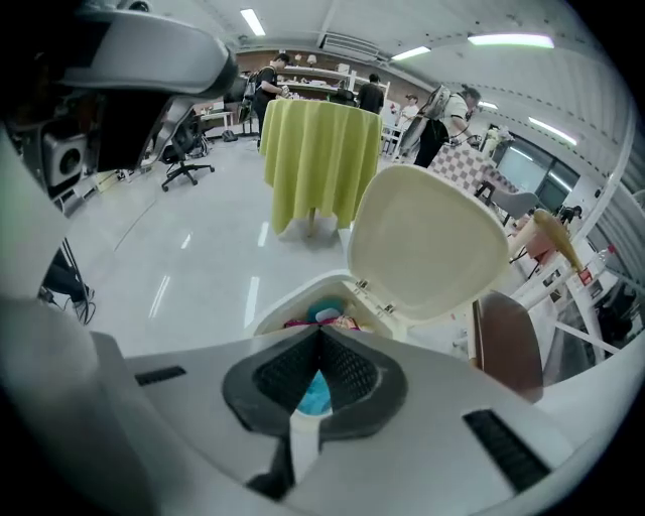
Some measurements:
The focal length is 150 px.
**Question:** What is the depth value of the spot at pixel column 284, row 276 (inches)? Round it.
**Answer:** Maybe 30 in.

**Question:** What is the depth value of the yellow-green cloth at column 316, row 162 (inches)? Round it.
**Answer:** Maybe 25 in.

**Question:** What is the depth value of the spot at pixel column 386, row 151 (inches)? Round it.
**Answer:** Maybe 138 in.

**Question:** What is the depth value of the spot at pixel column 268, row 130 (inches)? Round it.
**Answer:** Maybe 25 in.

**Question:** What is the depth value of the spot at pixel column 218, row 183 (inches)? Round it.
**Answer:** Maybe 55 in.

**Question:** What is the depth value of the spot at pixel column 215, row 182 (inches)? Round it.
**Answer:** Maybe 56 in.

